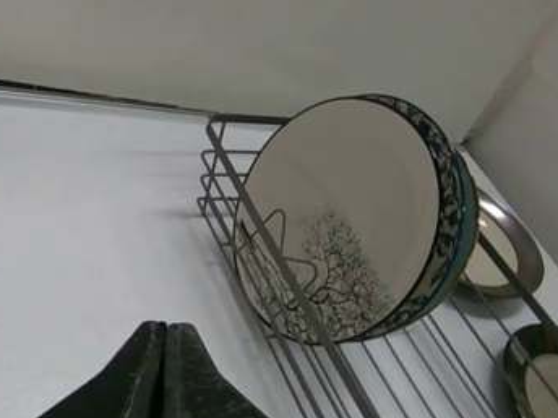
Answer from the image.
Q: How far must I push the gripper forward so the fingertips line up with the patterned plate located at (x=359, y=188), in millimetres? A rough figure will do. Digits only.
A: 291
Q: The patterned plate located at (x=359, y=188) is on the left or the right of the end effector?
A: right
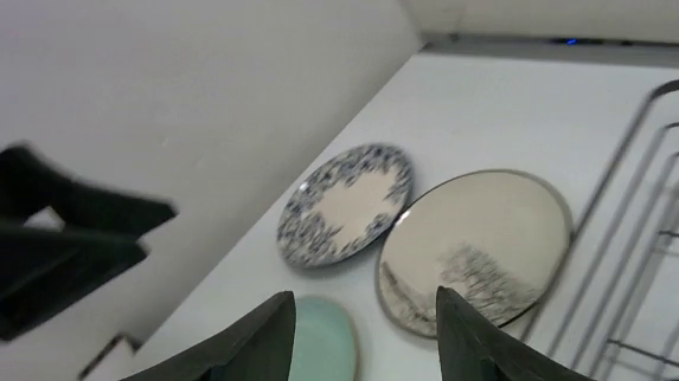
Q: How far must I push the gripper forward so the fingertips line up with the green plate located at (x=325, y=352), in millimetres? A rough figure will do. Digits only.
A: 150
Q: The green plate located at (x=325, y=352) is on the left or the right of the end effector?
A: left
